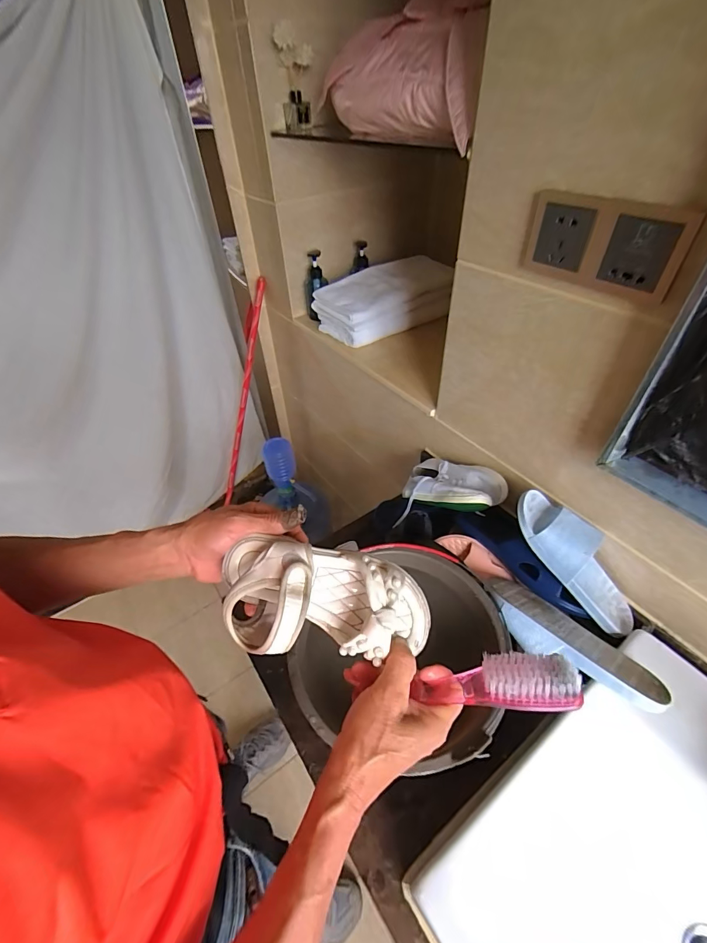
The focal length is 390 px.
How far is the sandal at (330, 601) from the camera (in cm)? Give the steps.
Edge pixels: (222, 600), (431, 617)
Physical size ~ 19.4 cm
Size in pixels = sqrt((431 - 222)**2 + (617 - 600)**2) = 210 px
Distance = focal length * physical size / size in pixels = 390 * 19.4 / 210 = 36.0 cm
